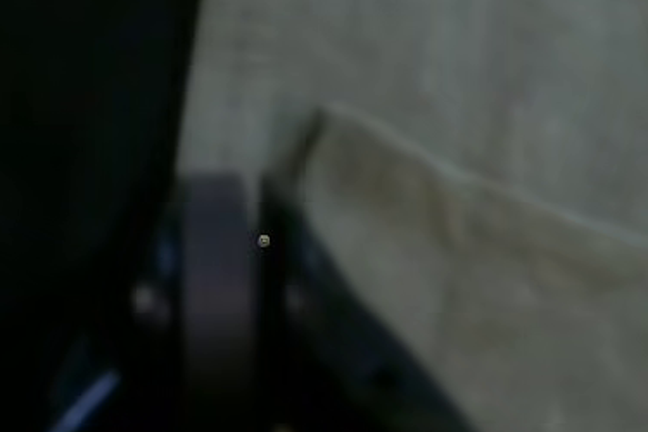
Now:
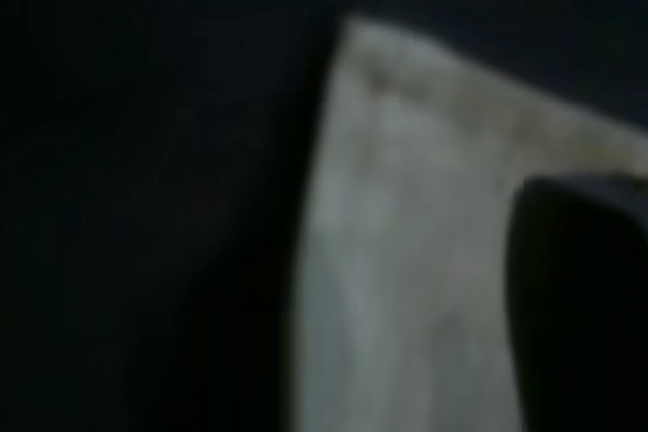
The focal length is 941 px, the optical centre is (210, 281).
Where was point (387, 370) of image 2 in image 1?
out of view
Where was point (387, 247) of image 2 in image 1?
out of view
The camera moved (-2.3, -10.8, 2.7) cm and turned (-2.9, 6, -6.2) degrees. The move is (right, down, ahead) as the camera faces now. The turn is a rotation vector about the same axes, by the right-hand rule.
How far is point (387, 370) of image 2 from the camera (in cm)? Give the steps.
Same point in image 1: out of view, so can't triangulate
Depth by eye: about 16.3 cm
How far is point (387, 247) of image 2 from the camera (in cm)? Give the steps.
Same point in image 1: out of view, so can't triangulate
Depth by eye: about 16.5 cm
